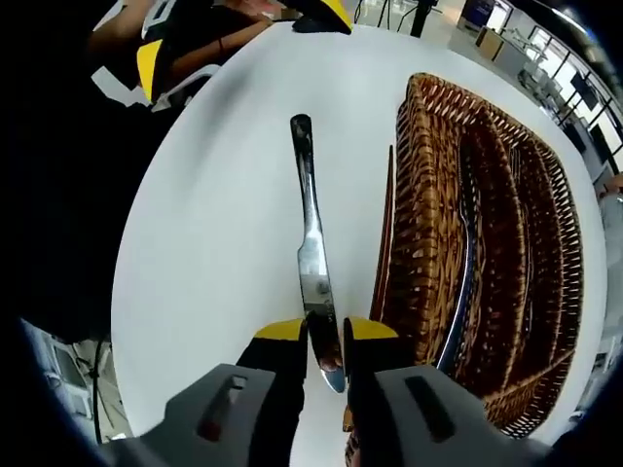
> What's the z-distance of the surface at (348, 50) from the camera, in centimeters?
about 23.1 centimeters
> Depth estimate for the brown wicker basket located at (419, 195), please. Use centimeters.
about 10.3 centimeters
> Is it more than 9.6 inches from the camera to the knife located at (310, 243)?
no
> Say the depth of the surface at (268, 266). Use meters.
about 0.133 meters
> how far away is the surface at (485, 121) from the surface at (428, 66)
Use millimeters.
about 193 millimeters
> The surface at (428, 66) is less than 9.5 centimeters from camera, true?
no
